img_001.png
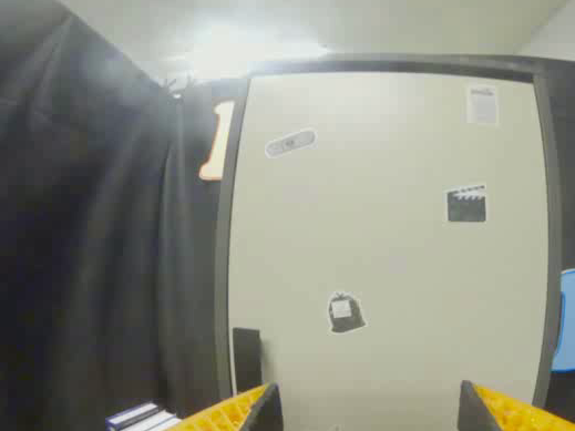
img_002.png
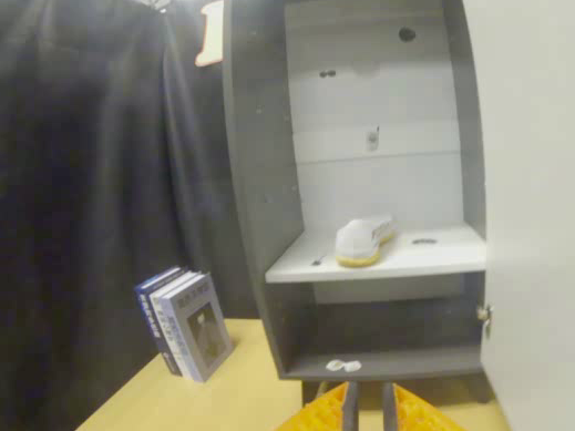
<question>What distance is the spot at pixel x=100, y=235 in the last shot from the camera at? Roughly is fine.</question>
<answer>88 cm</answer>
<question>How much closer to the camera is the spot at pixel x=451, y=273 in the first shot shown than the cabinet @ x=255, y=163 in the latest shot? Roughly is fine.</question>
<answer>24 cm</answer>
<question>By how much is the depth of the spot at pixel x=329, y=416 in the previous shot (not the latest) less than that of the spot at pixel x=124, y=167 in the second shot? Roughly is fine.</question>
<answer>66 cm</answer>
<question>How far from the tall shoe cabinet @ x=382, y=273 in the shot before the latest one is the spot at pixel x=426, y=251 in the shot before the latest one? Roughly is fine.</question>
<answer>5 cm</answer>
